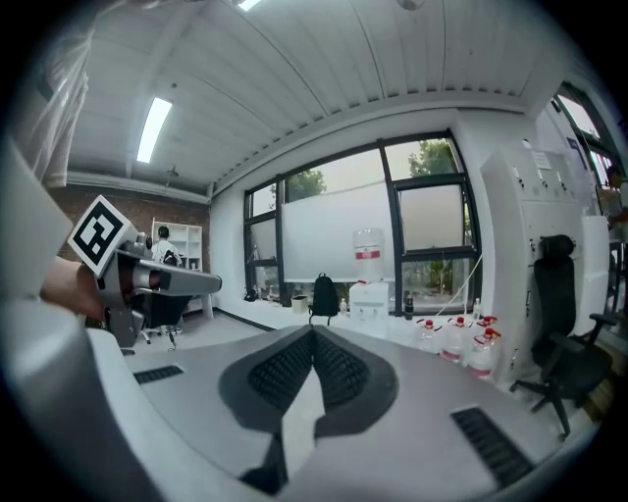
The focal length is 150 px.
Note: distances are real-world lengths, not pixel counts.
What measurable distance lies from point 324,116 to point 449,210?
194.9 centimetres

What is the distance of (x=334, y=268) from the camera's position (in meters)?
1.970

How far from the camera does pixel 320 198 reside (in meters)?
2.076

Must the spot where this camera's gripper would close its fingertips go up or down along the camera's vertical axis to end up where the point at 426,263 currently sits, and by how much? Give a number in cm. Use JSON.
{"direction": "down", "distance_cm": 6.7}

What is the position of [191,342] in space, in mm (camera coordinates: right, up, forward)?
(-1738, -1264, 1529)

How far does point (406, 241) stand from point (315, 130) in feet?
5.903

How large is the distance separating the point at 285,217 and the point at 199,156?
1.871m

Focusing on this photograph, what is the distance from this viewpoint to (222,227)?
2769mm

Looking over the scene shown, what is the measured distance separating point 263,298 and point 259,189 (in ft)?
6.835

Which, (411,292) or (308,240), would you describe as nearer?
(411,292)

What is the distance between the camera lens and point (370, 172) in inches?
68.60

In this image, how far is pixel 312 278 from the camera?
6.973ft

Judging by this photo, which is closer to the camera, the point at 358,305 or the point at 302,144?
the point at 358,305

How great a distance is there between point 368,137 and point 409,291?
2008mm

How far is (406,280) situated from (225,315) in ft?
10.927

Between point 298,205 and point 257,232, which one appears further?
point 257,232

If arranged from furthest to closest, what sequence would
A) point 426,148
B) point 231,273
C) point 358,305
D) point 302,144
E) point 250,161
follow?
point 231,273 > point 250,161 > point 302,144 > point 426,148 > point 358,305

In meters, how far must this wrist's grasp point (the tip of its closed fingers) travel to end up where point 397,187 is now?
1.882

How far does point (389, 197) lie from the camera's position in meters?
1.567

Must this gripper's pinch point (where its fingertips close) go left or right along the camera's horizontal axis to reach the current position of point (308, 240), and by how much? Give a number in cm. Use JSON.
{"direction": "left", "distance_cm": 9.7}

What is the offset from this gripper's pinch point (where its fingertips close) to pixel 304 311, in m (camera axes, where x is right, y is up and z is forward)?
(-0.138, -0.716, 1.761)

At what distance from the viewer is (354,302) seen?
1.131m

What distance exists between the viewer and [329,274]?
2.004 metres

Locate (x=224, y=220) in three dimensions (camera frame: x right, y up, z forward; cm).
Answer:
(-188.6, 67.4, 274.2)

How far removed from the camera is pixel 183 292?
0.136 metres

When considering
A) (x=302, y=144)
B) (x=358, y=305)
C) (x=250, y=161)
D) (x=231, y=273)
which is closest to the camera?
(x=358, y=305)

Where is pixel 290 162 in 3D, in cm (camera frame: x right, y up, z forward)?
(-38.7, 141.5, 209.0)
